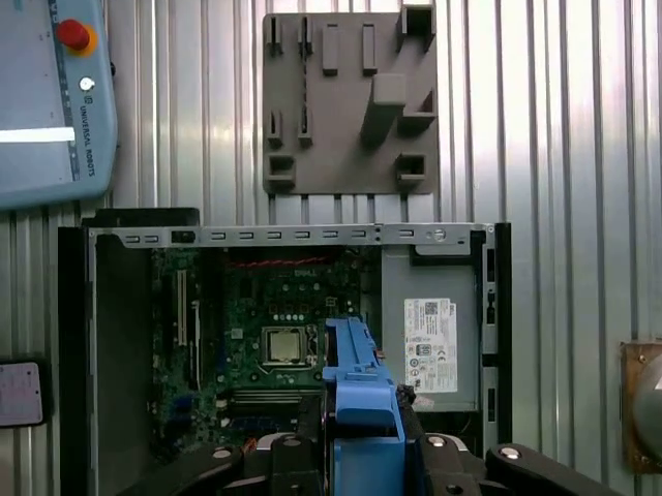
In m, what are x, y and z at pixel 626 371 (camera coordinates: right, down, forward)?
(0.356, 0.142, 0.487)

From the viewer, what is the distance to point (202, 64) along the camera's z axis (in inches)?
19.39

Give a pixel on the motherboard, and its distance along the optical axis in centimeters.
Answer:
(274, 331), 47.2 centimeters

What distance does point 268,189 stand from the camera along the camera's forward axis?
0.486m

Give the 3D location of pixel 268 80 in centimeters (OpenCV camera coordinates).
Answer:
(-7.3, -20.6, 48.4)

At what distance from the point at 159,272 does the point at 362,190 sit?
0.255 m

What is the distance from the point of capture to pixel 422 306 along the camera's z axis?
33.6 cm

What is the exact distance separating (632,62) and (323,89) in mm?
379

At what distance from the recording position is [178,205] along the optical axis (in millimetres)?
490

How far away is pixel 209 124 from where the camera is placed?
491mm

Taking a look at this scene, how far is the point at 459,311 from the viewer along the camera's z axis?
335 millimetres

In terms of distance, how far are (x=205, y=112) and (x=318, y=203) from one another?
17.5cm

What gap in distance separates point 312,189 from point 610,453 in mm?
482

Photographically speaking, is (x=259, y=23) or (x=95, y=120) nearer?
(x=95, y=120)

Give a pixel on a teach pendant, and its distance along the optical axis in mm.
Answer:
(46, 98), 460 mm

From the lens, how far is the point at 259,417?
46.3cm

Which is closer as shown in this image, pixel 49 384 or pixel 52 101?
pixel 52 101

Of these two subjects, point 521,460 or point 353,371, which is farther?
point 353,371

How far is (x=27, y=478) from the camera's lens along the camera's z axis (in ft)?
1.625
